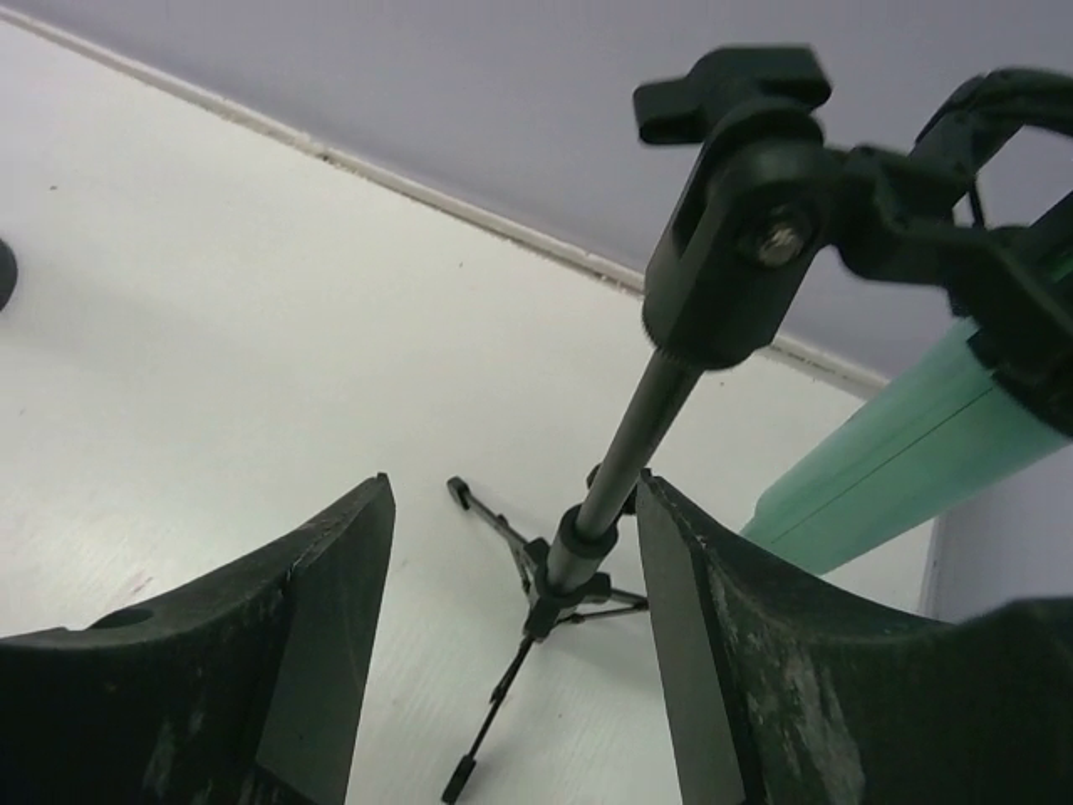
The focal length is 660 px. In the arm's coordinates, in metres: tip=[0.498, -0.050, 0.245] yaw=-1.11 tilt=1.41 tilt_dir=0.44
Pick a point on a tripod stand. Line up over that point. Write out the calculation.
Tripod stand: at (773, 197)
Spot straight below the gripper: (480, 665)
Offset right in the picture ≈ 0.026 m
Offset up in the picture ≈ 0.006 m
Picture right, in the arm's axes = (cos(yaw), sin(yaw)) = (cos(-1.11), sin(-1.11)) = (0.445, -0.896)
Picture up, in the arm's axes = (-sin(yaw), cos(yaw)) = (0.896, 0.445)
Move = offset right × picture right + offset up × picture up = 0.026 × (0.445, -0.896) + 0.006 × (0.896, 0.445) = (0.017, -0.021) m
Goal = tip + move = (0.498, -0.050) + (0.017, -0.021) = (0.515, -0.071) m
Distance to move = √(0.017² + (-0.021)²) = 0.027 m
Already lined up (within 0.02 m)? 0.027 ≥ 0.02, so no
